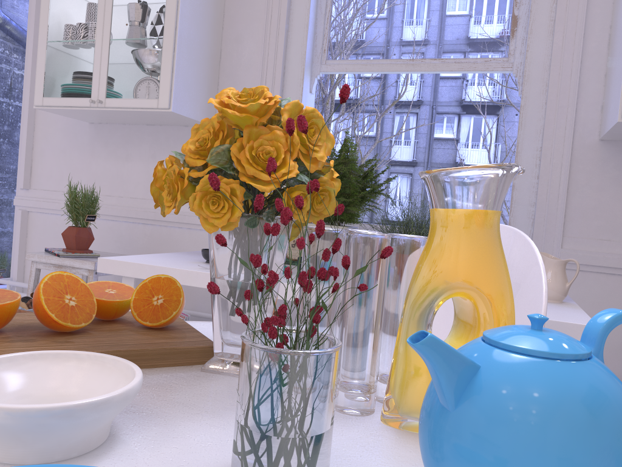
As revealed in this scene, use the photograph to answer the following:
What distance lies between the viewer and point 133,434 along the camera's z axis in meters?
0.46

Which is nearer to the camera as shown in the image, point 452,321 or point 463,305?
point 463,305

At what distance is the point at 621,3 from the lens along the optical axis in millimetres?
2014

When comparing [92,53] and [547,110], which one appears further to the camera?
[92,53]

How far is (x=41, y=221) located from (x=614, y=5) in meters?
3.13

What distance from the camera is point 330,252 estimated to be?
0.41 meters

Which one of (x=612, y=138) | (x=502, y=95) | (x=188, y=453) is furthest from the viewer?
(x=502, y=95)

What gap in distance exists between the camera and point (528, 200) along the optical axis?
2.33m

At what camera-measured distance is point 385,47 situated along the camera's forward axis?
8.71 ft

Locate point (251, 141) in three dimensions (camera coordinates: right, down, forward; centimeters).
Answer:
(-6, -9, 56)

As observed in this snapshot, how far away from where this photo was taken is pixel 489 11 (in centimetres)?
249

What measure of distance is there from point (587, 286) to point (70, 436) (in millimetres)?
2255

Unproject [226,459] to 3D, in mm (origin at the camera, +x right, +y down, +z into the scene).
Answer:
(-67, 179, 428)

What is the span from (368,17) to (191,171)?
2.35 m

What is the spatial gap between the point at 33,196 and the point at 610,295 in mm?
3092

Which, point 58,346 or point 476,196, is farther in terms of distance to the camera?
point 58,346

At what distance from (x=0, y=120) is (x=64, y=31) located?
1.75 metres

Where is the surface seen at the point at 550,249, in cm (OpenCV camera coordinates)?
(101, 7, 227)

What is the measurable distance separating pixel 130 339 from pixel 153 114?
211cm

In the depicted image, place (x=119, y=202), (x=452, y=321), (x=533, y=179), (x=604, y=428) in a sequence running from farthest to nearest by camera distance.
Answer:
(x=119, y=202), (x=533, y=179), (x=452, y=321), (x=604, y=428)

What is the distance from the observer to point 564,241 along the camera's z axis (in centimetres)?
225

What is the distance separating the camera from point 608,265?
2.18 meters

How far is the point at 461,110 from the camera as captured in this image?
561 centimetres
